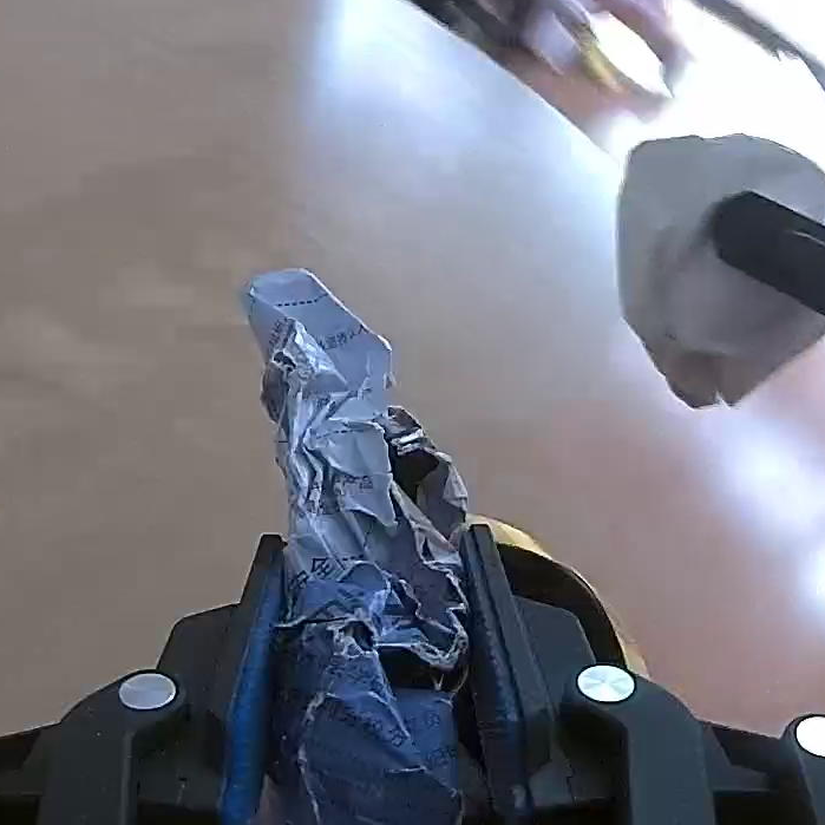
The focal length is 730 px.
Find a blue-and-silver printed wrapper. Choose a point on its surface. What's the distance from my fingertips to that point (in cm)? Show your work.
Where the fingertips would meet: pixel (365, 561), depth: about 13.1 cm
Blue-and-silver printed wrapper: pixel (360, 807), depth: about 7.9 cm
Forward = object depth - fingertip depth = 7.9 - 13.1 = -5.2 cm
Right of the fingertips: about -0.1 cm
Down from the fingertips: about 2.0 cm
Total distance = sqrt(forward^2 + right^2 + down^2) = sqrt((-5.2)^2 + (-0.1)^2 + 2.0^2) = 5.6 cm
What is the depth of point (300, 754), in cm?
8.1
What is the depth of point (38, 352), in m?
0.25
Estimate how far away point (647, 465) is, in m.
0.31
